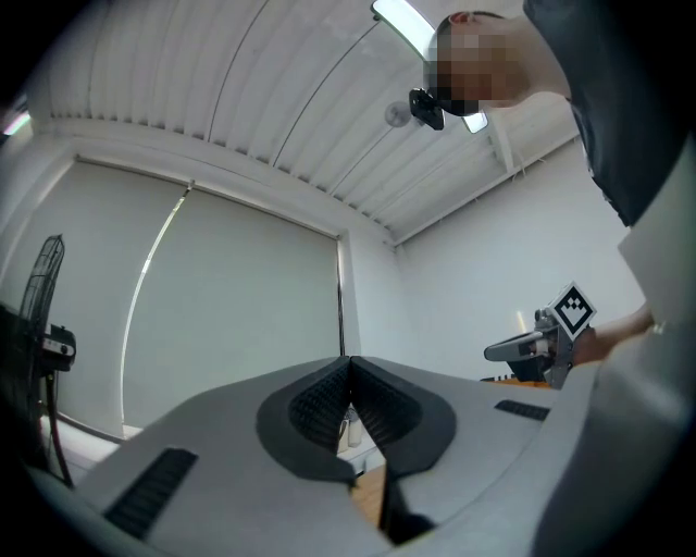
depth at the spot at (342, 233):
195.4 cm
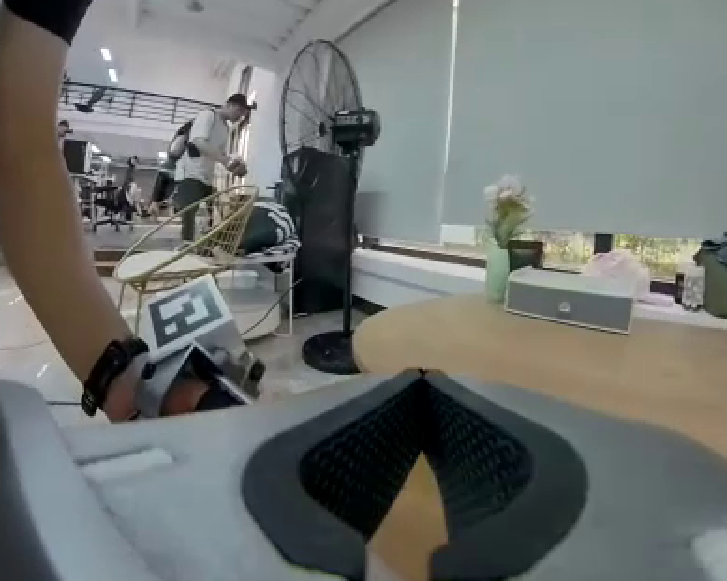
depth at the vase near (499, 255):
60.3 cm
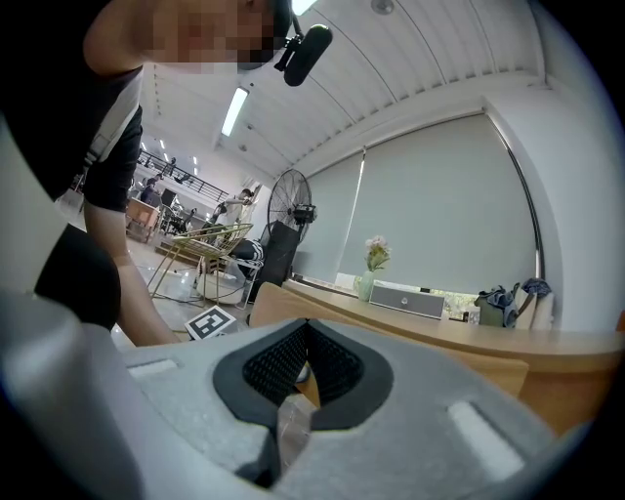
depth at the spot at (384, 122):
141.9 cm
